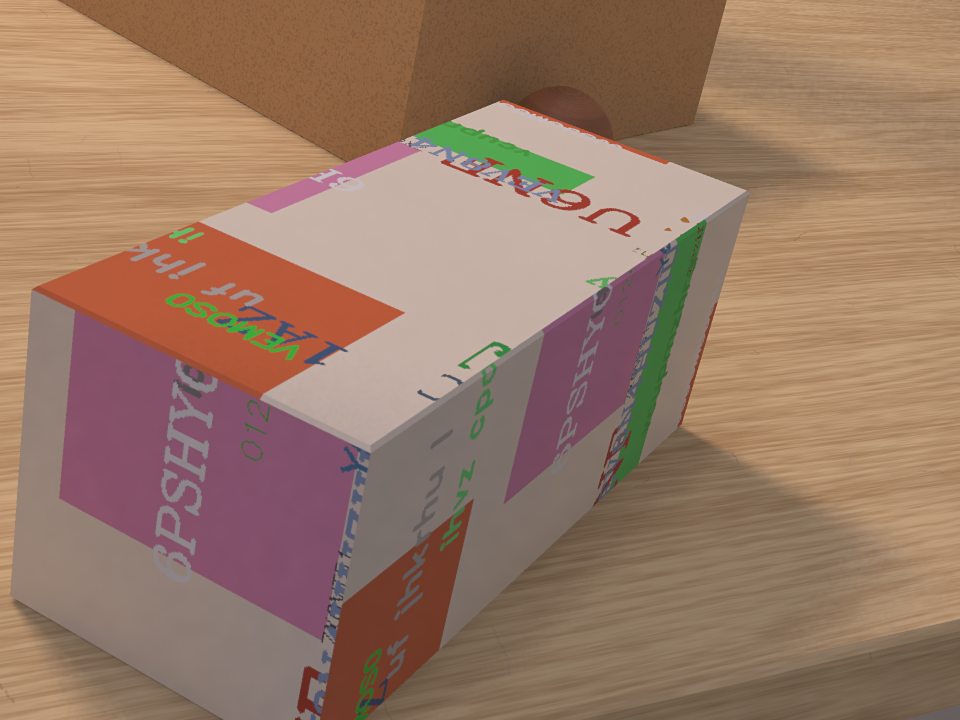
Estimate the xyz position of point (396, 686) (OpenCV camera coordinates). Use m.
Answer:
(-0.017, 0.065, 0.316)

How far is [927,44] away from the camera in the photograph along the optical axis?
35.06 inches

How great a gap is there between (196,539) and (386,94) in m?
0.283

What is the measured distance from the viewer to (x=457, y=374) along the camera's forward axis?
0.945ft

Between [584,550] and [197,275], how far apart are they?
0.404 feet

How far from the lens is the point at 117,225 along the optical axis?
0.481 m

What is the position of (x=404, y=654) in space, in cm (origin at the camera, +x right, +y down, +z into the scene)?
(-1.5, 5.8, 31.3)

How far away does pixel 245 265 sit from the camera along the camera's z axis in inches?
12.23

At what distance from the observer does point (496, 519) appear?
1.082ft

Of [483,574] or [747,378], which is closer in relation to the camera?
[483,574]

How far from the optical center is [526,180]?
381 millimetres

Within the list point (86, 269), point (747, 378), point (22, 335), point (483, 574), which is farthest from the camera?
point (747, 378)

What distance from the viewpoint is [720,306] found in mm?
516

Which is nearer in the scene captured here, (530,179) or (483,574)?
(483,574)

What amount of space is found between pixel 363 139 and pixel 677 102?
0.166 meters

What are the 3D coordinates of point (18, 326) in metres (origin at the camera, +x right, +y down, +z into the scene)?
(-0.121, -0.009, 0.416)

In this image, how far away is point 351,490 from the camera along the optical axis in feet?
0.869

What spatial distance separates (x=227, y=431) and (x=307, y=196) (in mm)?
87

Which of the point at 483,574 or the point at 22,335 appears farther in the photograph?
the point at 22,335

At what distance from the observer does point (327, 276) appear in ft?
1.028

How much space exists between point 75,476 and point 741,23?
2.057ft

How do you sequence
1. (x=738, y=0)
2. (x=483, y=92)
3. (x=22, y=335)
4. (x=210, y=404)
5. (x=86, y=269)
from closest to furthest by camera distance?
(x=210, y=404)
(x=86, y=269)
(x=22, y=335)
(x=483, y=92)
(x=738, y=0)

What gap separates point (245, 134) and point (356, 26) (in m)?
0.059
